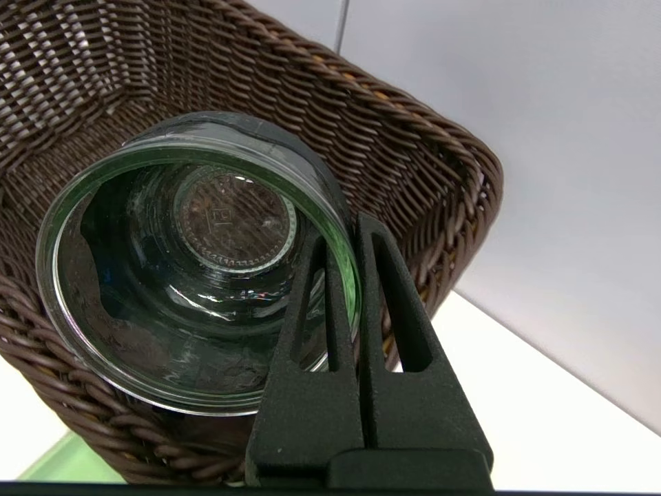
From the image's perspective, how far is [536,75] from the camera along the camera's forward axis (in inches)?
7.63

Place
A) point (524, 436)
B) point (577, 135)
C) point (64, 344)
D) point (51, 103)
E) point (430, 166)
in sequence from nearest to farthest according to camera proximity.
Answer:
point (64, 344) → point (577, 135) → point (430, 166) → point (524, 436) → point (51, 103)

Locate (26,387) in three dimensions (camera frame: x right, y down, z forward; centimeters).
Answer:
(-15.9, 7.3, 22.1)

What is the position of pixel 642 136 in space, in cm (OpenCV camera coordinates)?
(12.3, -4.4, 18.4)

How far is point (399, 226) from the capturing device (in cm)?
25.5

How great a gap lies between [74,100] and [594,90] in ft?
0.994

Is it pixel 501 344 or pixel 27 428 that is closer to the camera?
pixel 27 428

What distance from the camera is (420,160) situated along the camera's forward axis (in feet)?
0.753

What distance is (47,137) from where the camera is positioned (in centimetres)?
28.6

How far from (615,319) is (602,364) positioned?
0.124 feet

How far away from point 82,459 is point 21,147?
197mm

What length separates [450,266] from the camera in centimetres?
17.7

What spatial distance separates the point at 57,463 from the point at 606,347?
293 mm

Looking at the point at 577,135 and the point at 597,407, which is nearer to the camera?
the point at 577,135

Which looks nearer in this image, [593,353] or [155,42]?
[593,353]

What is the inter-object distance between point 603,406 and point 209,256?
0.850 ft

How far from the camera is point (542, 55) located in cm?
18.8

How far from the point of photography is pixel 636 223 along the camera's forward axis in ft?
0.675

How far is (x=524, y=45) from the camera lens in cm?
19.0

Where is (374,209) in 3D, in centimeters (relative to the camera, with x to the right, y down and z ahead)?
(2.5, -2.3, 26.7)

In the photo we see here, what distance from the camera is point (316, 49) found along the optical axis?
0.777ft

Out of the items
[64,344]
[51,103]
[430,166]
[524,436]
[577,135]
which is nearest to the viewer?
[64,344]

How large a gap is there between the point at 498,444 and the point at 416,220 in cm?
13.1
